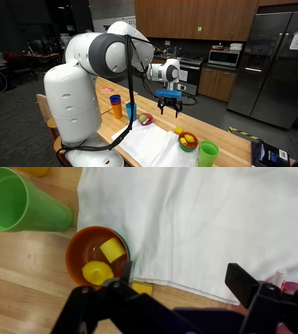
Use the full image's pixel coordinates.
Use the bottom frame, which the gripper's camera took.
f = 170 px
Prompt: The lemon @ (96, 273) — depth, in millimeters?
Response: 306 mm

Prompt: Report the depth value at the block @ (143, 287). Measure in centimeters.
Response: 32.2 cm

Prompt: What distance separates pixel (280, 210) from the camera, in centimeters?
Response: 35.8 cm

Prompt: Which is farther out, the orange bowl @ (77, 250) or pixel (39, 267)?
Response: pixel (39, 267)

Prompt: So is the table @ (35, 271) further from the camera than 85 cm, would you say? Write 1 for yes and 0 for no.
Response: 0

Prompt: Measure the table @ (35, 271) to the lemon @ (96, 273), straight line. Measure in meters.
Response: 0.181 m

